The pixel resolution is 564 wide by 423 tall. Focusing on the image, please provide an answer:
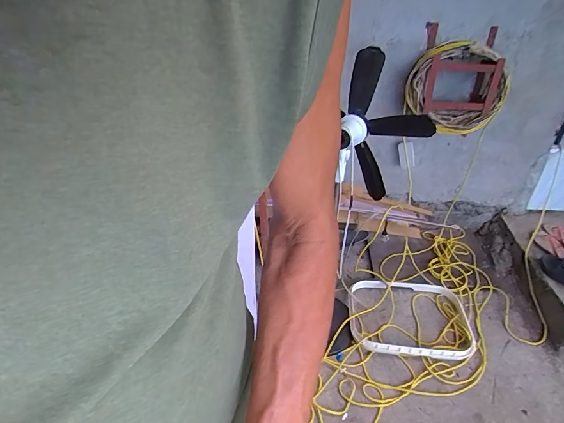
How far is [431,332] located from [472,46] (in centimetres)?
105.2

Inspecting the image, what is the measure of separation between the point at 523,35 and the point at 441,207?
756 millimetres

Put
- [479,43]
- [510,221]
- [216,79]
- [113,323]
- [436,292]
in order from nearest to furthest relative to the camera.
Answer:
[216,79] → [113,323] → [479,43] → [436,292] → [510,221]

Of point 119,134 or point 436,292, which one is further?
point 436,292

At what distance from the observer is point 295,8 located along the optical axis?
0.183m

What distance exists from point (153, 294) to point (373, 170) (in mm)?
880

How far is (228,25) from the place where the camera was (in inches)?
6.69

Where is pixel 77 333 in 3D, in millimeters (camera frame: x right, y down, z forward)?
(-111, 66, 195)

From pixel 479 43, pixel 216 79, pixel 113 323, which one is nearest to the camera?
pixel 216 79

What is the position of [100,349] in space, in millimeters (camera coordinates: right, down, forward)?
(-102, 78, 202)

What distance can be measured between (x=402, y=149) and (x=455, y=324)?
0.717m

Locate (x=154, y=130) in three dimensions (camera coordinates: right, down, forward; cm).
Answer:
(-6.1, -3.9, 17.2)

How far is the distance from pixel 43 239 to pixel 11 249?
13 mm

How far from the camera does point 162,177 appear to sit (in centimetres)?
18.4

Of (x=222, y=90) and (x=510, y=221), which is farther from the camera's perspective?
(x=510, y=221)

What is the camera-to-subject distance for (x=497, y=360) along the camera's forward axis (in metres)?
1.304

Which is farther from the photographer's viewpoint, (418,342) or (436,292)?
(436,292)

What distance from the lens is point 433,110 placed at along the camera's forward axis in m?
1.368

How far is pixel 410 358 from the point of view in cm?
127.7

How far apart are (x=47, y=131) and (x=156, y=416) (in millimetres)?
181

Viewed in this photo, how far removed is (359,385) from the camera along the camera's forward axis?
121.8 cm

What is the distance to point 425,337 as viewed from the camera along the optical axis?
4.585ft

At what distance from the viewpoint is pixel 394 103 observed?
1.380 meters
